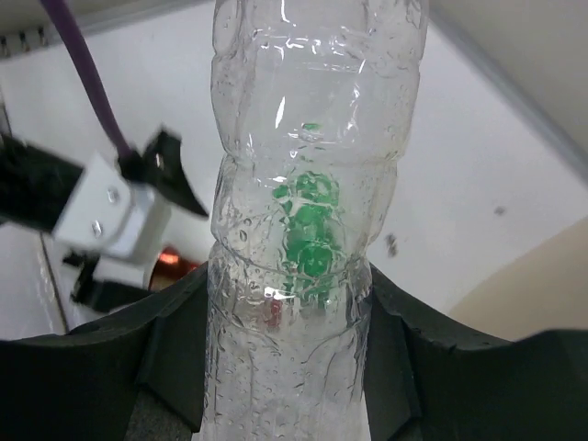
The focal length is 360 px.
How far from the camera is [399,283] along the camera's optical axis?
0.446m

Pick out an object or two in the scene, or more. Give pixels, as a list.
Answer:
- clear bottle [303, 184]

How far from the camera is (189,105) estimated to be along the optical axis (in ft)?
1.784

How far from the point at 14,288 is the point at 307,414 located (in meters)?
0.449

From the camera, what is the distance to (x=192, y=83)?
563mm

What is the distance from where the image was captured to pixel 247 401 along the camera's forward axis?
116 mm

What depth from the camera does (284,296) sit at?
11.1 cm

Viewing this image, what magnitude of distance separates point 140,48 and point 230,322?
61.8 cm

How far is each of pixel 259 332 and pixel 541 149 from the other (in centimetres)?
59.5

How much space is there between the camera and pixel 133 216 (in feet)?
0.639

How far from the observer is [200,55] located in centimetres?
58.8

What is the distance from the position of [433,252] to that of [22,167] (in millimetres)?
428

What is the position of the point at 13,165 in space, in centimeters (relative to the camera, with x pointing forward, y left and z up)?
(22.1, 17.9, 3.2)

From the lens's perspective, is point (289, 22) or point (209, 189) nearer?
point (289, 22)

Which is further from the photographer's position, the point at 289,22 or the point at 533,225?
the point at 533,225

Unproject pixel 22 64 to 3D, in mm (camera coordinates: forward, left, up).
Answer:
(562, 440, 241)

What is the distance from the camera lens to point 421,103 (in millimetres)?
571

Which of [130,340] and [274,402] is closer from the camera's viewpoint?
[130,340]
